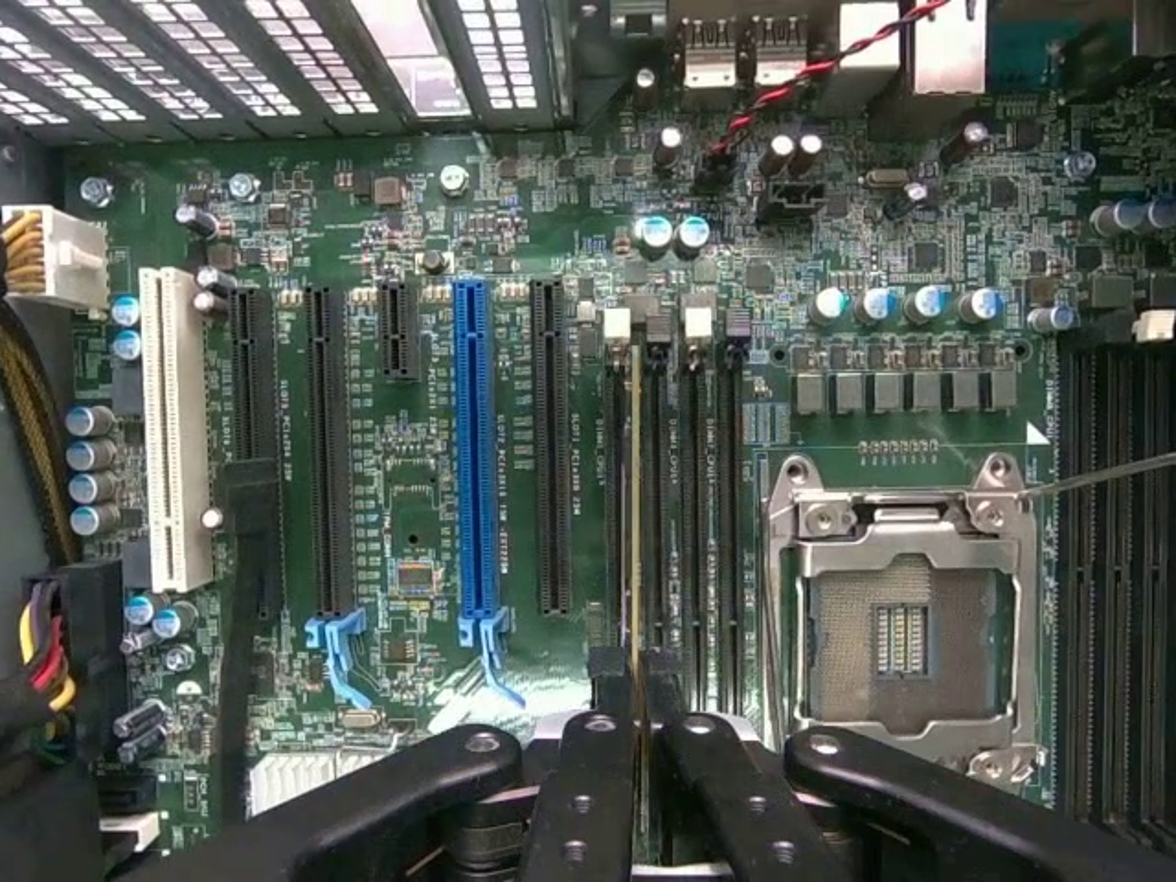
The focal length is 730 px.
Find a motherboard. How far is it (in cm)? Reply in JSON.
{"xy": [524, 403], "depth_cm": 20.2}
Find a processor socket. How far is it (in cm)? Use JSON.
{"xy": [901, 623], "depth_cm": 20.1}
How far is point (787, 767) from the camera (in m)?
0.099
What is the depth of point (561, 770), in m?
0.094
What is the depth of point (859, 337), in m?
0.199
